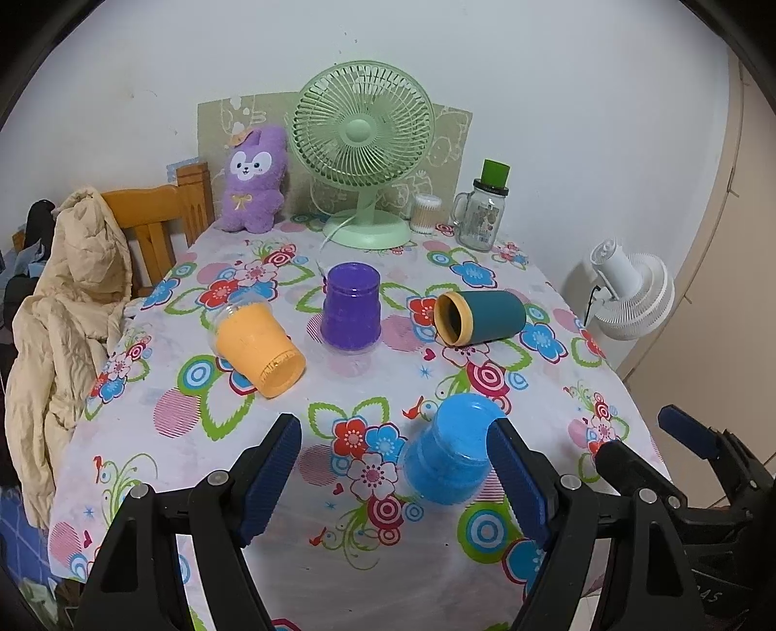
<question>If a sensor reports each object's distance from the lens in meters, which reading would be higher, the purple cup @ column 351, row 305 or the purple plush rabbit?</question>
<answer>the purple plush rabbit</answer>
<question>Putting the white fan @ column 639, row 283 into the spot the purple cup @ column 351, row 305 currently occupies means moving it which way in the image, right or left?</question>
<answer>left</answer>
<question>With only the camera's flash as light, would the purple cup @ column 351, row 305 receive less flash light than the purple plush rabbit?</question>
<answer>no</answer>
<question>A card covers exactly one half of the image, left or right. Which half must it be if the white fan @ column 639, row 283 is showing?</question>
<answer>left</answer>
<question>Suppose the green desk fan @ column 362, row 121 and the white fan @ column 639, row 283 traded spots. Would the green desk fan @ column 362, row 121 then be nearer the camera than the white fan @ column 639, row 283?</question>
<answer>no</answer>
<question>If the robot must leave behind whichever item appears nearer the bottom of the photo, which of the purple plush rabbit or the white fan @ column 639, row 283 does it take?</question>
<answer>the purple plush rabbit</answer>
